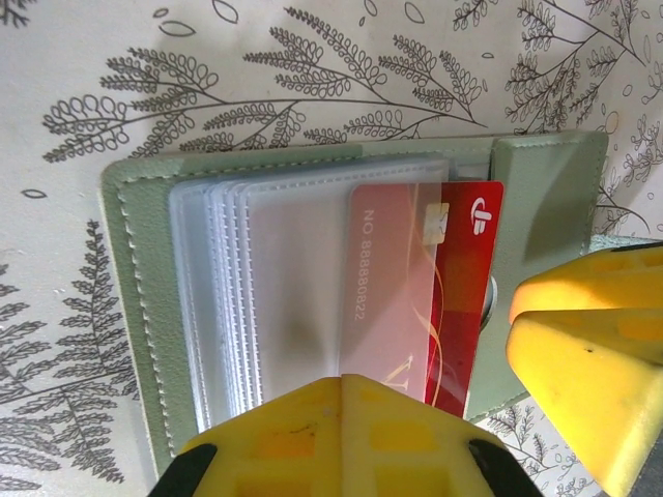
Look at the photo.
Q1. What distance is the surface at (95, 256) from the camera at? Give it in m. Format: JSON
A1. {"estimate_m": 0.078}

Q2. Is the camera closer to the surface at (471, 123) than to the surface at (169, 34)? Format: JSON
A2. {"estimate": false}

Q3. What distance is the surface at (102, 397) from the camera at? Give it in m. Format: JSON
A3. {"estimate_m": 0.086}

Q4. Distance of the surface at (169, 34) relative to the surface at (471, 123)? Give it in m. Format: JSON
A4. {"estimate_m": 0.084}

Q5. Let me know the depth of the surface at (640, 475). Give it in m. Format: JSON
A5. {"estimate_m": 0.081}

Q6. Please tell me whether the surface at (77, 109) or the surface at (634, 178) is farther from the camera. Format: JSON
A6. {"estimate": "surface at (634, 178)"}

